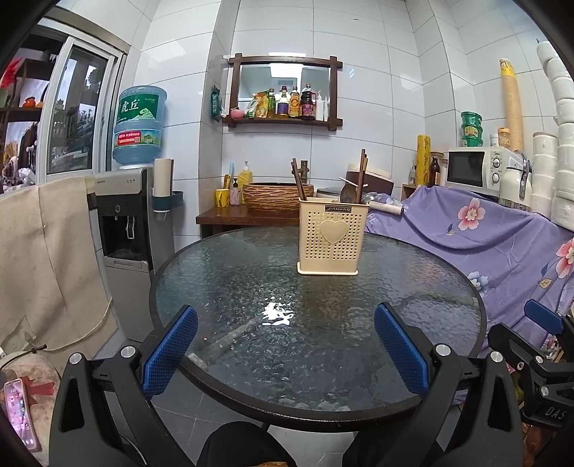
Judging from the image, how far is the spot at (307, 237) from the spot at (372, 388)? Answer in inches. Somewhere around 12.1 in.
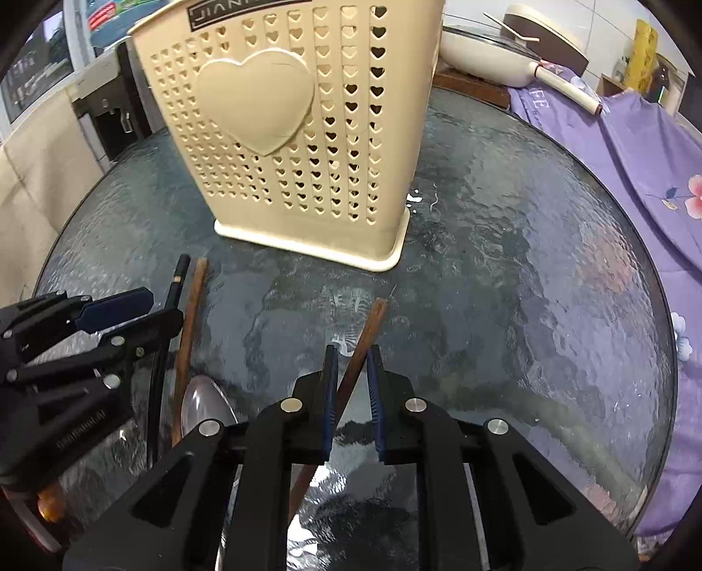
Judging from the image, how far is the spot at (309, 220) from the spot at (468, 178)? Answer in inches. Somewhere around 6.4 in.
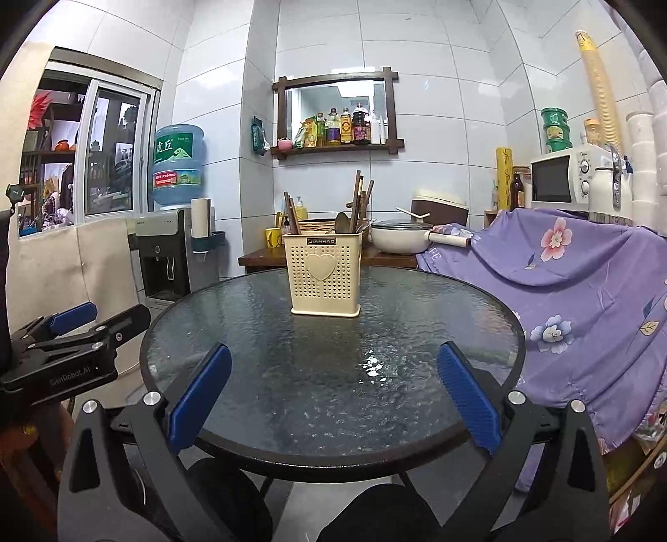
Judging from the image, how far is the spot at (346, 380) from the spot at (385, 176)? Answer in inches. Somewhere around 51.5 in.
